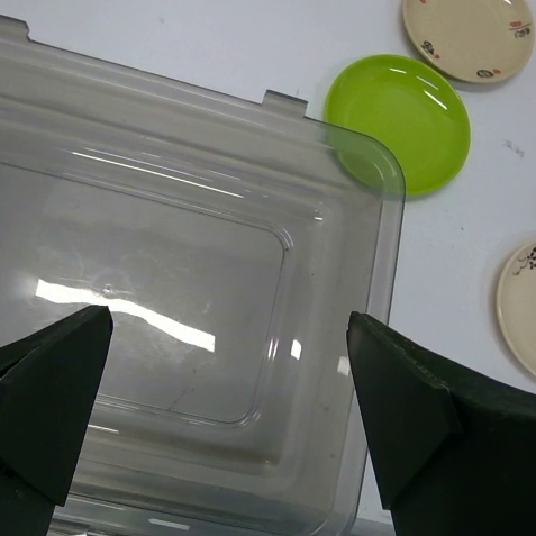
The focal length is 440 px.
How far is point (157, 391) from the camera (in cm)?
36.8
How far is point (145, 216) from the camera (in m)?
0.395
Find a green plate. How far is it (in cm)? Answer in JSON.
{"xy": [390, 98], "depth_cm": 44.8}
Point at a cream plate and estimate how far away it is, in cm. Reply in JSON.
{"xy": [477, 38], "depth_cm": 48.1}
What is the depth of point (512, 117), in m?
0.470
